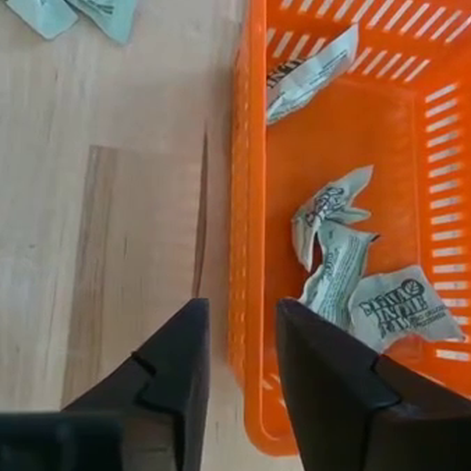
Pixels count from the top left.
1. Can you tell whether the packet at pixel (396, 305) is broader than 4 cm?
no
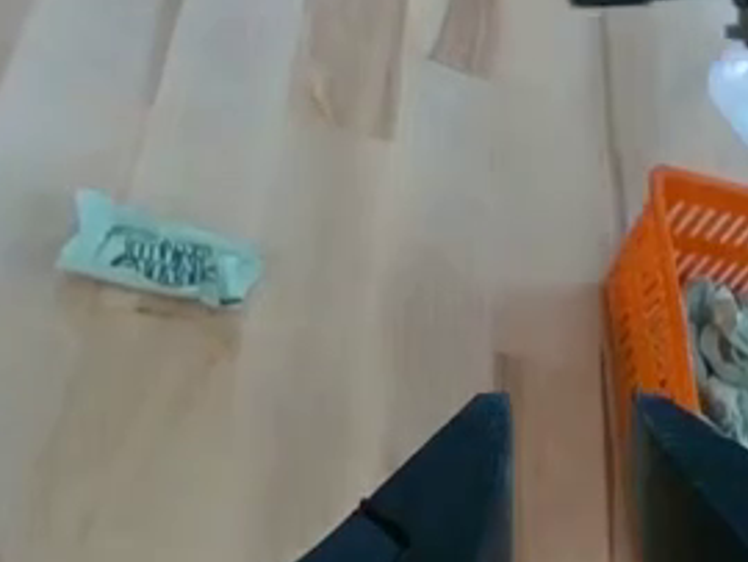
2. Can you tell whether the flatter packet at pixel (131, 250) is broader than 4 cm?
no
